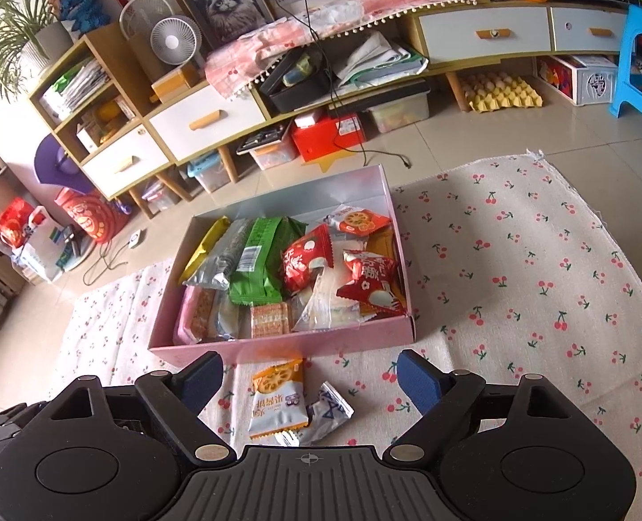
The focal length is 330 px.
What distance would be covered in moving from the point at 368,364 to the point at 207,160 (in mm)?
1084

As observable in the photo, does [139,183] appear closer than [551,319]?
No

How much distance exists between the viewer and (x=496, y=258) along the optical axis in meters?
0.275

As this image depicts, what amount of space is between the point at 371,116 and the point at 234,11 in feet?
2.029

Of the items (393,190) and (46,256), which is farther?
(46,256)

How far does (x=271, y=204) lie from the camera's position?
1.289ft

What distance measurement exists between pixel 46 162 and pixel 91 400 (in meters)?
1.495

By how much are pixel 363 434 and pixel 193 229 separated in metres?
0.312

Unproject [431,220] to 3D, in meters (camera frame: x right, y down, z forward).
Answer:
(0.114, -0.043, 0.331)

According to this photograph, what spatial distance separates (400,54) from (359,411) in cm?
97.4

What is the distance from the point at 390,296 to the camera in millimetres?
234

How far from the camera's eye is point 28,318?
1382 millimetres

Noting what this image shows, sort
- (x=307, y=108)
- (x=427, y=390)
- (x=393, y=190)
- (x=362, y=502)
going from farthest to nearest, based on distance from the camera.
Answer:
(x=307, y=108)
(x=393, y=190)
(x=427, y=390)
(x=362, y=502)

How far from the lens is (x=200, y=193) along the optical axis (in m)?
1.251

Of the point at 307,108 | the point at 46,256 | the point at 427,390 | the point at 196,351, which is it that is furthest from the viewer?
the point at 46,256

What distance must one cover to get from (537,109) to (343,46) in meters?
0.694

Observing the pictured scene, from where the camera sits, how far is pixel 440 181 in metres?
0.362

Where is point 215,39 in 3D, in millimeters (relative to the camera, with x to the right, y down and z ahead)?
(-369, -801, 962)

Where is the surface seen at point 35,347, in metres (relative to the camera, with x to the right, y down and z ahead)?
(-1.432, 0.417, 1.166)

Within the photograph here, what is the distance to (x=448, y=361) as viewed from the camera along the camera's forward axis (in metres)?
0.233

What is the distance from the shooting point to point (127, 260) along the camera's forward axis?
1164 mm

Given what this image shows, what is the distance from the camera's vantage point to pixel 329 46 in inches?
35.77

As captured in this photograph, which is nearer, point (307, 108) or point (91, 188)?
point (307, 108)
